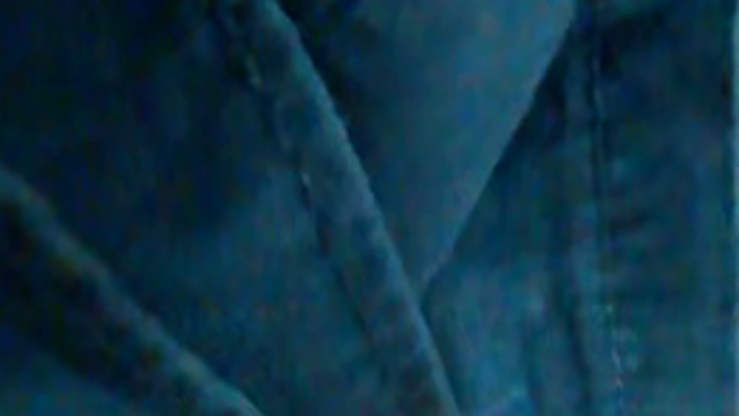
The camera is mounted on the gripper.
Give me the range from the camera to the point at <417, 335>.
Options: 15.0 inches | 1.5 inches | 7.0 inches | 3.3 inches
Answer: 3.3 inches
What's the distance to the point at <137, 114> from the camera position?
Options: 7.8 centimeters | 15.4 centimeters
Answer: 7.8 centimeters
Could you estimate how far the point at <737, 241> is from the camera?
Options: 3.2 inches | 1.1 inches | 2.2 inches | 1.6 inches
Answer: 3.2 inches
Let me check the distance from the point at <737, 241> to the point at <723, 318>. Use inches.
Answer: 0.3 inches
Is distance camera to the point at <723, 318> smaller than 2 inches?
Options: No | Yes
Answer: No
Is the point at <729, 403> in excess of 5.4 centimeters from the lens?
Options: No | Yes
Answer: Yes
